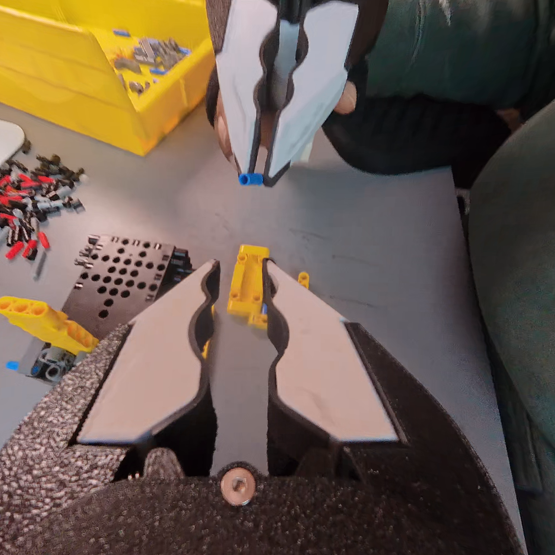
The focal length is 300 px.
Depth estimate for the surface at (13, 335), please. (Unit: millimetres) 186 mm
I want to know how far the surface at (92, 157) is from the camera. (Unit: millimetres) 284 mm
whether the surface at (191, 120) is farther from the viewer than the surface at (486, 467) yes
